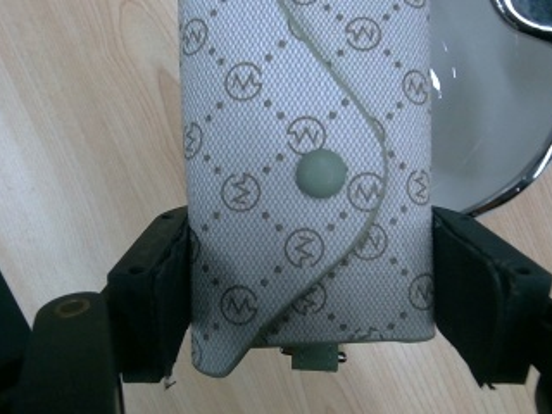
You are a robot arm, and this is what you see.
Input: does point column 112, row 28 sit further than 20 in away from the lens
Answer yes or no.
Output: No.
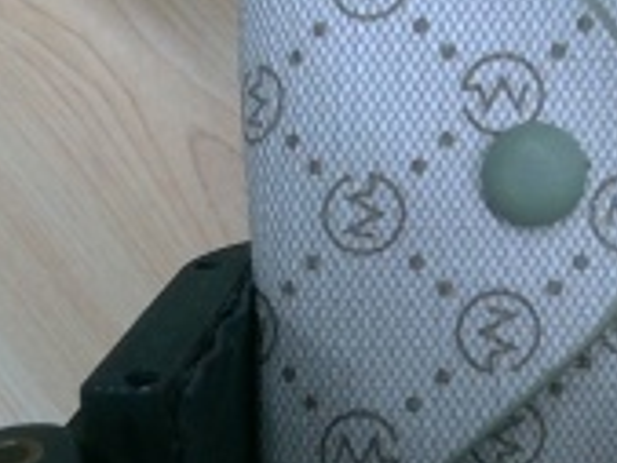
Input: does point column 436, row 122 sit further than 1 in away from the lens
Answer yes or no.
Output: Yes.
